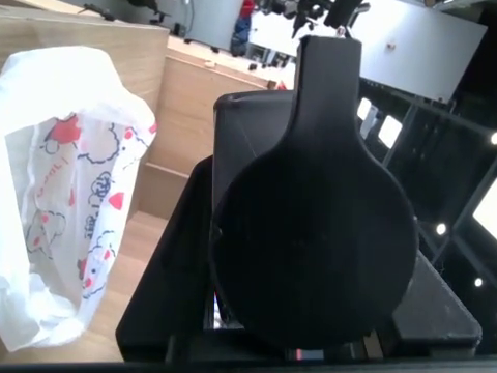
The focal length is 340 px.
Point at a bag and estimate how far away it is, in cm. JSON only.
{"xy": [66, 127], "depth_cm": 45.3}
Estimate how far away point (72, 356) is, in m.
0.531
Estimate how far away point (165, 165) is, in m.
0.882
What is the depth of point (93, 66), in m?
0.381
